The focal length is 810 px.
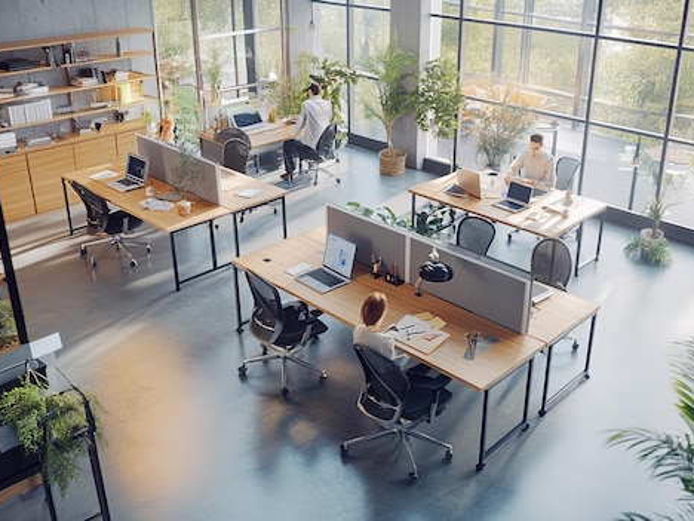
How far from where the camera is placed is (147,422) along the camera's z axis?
620 centimetres

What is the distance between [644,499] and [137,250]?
6062mm

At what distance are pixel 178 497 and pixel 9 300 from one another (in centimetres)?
170

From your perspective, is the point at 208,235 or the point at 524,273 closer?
the point at 524,273

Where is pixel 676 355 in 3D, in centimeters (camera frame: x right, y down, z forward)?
(278, 80, 676)

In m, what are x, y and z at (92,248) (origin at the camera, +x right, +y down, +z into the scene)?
(-2.89, -0.14, 9.22)

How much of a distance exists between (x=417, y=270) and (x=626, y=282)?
2822 mm

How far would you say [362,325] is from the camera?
550 cm

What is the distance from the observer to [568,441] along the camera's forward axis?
5.87 metres

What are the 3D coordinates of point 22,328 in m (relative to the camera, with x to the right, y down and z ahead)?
(-1.98, 0.42, 4.97)

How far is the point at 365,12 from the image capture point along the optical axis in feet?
38.8

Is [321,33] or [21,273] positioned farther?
[321,33]

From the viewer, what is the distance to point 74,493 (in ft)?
18.0

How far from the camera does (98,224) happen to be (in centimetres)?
875

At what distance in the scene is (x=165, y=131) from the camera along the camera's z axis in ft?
34.3

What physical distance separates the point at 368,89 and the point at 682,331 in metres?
6.53

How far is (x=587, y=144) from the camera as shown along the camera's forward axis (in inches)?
385

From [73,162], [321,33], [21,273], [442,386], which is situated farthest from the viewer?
[321,33]

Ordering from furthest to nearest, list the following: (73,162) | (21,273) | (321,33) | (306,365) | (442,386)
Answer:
(321,33)
(73,162)
(21,273)
(306,365)
(442,386)

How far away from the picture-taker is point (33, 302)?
26.5ft

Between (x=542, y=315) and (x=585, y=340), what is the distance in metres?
1.15

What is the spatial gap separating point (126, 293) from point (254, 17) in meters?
5.53

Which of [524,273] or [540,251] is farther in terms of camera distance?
[540,251]
